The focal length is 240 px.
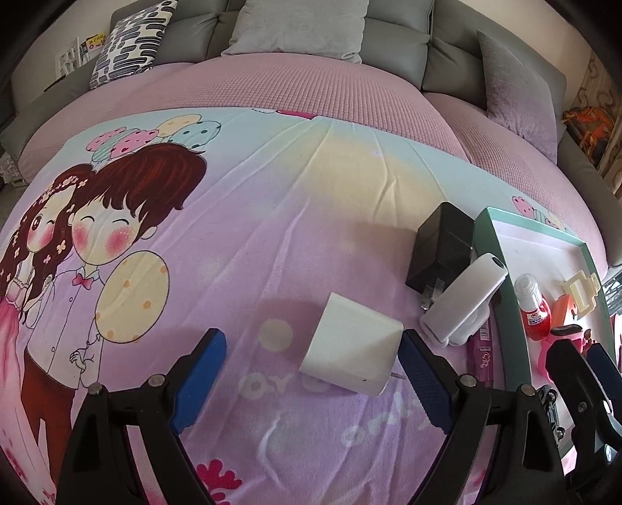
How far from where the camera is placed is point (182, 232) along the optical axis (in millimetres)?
145

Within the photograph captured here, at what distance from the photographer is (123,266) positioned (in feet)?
0.42

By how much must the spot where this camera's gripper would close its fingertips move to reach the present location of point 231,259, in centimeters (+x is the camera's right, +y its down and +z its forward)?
(-4.7, -4.0, 0.9)

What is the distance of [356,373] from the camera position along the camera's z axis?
0.329ft

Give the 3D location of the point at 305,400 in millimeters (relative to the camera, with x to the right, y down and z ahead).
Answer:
(-2, 68, 109)

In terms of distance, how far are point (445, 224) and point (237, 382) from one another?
14.9 cm

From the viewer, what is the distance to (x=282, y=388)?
0.11 metres

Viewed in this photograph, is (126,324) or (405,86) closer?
(126,324)

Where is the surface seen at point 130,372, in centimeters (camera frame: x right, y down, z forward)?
(-10.3, 6.0, 9.9)

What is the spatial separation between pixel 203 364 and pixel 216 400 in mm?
32

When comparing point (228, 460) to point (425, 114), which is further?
point (425, 114)

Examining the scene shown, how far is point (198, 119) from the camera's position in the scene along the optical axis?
0.22 meters

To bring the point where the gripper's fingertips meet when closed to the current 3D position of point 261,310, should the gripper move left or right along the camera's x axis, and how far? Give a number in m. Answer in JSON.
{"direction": "left", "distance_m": 0.027}

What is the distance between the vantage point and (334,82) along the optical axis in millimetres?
336

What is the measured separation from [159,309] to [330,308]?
99mm

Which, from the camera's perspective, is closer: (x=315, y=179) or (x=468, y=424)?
(x=468, y=424)

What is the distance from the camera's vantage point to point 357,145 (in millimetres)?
217

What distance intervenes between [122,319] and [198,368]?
0.267 feet

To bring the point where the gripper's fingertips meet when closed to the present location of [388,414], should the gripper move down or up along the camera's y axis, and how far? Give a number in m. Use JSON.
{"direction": "down", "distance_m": 0.045}

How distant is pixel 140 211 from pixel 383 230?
186 millimetres

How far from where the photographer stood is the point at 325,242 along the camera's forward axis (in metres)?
0.15

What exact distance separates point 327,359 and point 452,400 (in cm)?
5.7

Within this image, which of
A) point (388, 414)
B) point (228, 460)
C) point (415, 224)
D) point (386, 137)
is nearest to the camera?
point (228, 460)

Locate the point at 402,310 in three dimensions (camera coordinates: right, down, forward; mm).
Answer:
(56, 26, 137)

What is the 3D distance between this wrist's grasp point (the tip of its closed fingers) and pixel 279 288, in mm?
29

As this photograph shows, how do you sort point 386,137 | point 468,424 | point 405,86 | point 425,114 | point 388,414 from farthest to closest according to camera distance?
1. point 405,86
2. point 425,114
3. point 386,137
4. point 388,414
5. point 468,424

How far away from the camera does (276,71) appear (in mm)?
347
